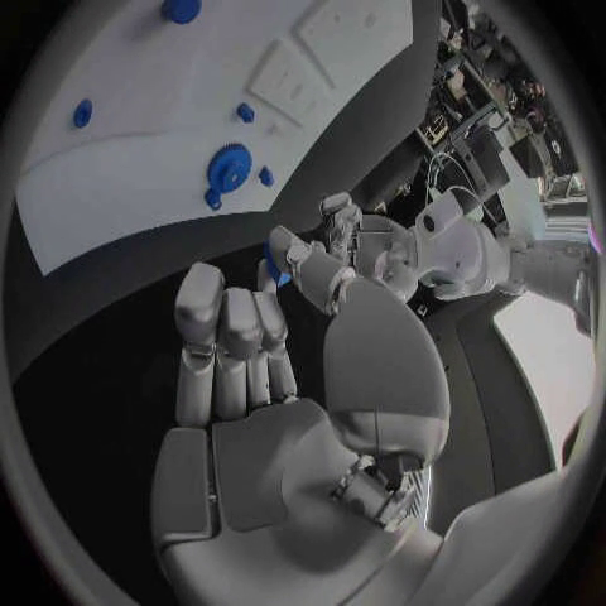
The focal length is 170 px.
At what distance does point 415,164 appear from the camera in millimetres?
1052

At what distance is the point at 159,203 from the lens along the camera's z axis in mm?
146

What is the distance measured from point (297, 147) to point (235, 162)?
0.397 feet

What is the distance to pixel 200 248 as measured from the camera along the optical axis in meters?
0.289

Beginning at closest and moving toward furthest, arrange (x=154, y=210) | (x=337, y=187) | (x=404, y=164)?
(x=154, y=210) → (x=337, y=187) → (x=404, y=164)

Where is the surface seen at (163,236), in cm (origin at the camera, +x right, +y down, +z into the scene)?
(-19.4, -7.6, 19.3)

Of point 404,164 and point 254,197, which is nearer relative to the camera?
point 254,197

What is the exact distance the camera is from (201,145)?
0.133 meters

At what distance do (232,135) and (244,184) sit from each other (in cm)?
8.6

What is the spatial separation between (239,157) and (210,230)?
13.9 cm

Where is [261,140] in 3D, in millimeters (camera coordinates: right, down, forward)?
(-47, -171, 183)

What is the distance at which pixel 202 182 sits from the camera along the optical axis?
17.4 cm

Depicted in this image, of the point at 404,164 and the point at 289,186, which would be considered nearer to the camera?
the point at 289,186

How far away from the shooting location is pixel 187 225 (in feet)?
0.708

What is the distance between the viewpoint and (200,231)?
25.1 centimetres

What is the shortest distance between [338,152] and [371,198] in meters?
1.163

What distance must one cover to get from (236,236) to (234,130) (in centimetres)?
22.6

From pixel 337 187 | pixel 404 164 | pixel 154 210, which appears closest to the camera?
pixel 154 210

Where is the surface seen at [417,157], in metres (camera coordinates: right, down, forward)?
(0.947, -0.923, 0.956)

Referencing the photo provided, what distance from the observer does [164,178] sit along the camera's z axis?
0.129 metres

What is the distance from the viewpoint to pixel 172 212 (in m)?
0.172

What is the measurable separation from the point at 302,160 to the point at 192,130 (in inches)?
8.57
